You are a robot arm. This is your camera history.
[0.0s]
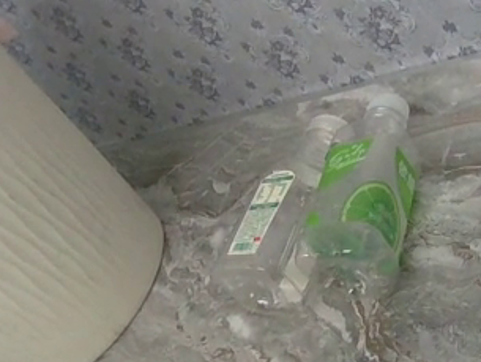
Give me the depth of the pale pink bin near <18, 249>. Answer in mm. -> 472 millimetres
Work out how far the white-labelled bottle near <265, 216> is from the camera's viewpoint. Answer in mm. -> 426 millimetres
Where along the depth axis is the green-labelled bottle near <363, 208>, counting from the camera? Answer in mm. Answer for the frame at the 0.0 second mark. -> 379 millimetres
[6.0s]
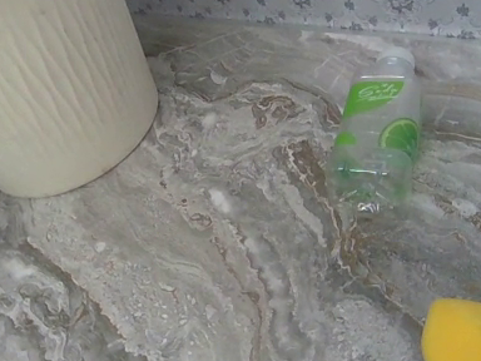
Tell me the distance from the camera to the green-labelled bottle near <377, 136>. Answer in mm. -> 360 millimetres
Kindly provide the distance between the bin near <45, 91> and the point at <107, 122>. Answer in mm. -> 75 millimetres
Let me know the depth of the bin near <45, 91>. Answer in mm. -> 397 millimetres
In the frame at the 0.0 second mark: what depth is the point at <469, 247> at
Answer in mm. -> 382 millimetres
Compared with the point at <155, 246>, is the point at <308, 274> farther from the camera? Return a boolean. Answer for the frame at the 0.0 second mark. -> false
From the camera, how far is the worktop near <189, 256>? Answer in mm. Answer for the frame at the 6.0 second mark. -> 401 millimetres
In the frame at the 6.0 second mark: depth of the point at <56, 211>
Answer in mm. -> 473 millimetres
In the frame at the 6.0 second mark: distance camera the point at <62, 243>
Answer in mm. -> 442 millimetres
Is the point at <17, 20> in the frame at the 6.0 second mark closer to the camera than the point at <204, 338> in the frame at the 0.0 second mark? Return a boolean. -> true
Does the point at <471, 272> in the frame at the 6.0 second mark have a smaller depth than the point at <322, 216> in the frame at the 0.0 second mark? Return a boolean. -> true
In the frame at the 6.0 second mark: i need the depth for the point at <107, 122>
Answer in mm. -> 460 millimetres
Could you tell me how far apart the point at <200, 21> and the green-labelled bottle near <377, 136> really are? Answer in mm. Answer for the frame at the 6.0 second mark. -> 377 millimetres
